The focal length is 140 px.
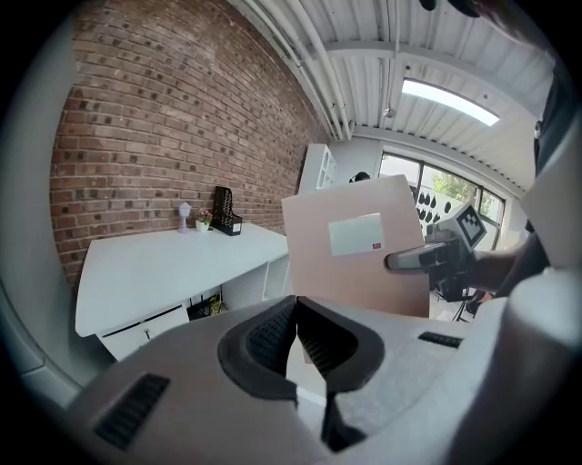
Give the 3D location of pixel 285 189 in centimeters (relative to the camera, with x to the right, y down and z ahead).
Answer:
(-8.9, -55.8, 177.3)

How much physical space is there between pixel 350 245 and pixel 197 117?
3.498ft

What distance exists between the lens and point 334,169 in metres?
2.510

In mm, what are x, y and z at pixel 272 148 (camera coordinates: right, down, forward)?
(-210, -858, 1285)

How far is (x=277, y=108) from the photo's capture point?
44.01 inches

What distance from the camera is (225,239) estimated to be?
82.1 cm

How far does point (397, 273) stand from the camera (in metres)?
0.181

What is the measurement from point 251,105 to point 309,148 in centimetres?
110.2

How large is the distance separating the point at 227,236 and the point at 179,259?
38.9 centimetres

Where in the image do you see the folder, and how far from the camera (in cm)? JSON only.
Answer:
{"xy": [355, 250], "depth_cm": 20.8}

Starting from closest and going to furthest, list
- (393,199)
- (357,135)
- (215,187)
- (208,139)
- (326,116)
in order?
(393,199) < (208,139) < (215,187) < (326,116) < (357,135)

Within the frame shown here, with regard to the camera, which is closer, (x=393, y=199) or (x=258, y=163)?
(x=393, y=199)

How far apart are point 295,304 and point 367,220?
0.584ft

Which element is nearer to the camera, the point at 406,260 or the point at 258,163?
the point at 406,260

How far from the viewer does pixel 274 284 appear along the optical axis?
1212mm

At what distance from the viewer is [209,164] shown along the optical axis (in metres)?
0.808

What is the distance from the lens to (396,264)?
0.176 m

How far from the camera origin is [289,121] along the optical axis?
1.340 metres
